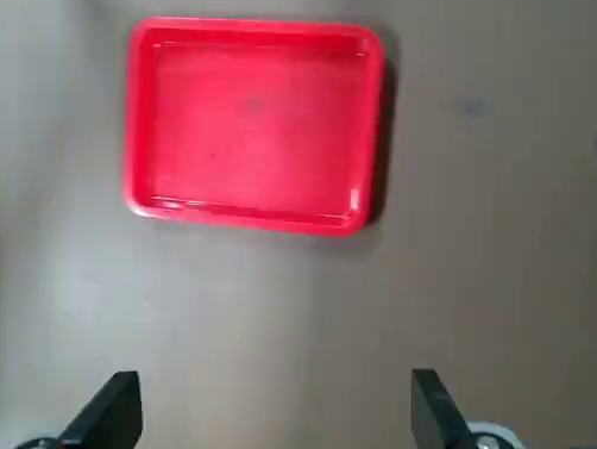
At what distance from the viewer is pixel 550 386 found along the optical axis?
1.977 feet

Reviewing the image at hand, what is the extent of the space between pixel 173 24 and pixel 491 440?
0.62m

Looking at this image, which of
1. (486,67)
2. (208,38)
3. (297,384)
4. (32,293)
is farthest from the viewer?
(32,293)

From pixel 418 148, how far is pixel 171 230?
1.174ft

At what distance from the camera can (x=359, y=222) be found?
22.93 inches

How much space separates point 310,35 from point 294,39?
0.03 meters

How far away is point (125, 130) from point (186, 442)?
1.535 feet

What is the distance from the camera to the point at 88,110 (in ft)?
2.15

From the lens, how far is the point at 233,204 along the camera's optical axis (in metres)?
0.64

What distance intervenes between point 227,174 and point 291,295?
190 millimetres

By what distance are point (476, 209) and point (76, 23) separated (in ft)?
1.99

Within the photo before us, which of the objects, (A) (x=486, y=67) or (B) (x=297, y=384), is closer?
(A) (x=486, y=67)

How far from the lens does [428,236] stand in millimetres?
604

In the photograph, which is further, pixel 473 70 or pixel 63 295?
pixel 63 295

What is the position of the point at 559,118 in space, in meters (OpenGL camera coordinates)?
(0.325, 0.132, -0.561)

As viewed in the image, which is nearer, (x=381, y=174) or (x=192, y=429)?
(x=381, y=174)

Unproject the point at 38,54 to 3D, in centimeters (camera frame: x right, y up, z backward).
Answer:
(-37.5, 24.6, -65.8)

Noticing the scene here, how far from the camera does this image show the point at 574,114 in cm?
55.8

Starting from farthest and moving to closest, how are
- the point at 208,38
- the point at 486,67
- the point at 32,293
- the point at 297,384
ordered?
the point at 32,293 > the point at 297,384 > the point at 208,38 > the point at 486,67

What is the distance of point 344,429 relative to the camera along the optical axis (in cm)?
65.4

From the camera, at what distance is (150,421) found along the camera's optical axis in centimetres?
70.1

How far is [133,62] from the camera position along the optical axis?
0.61 metres

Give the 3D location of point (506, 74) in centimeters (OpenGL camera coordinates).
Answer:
(25.9, 18.7, -56.4)
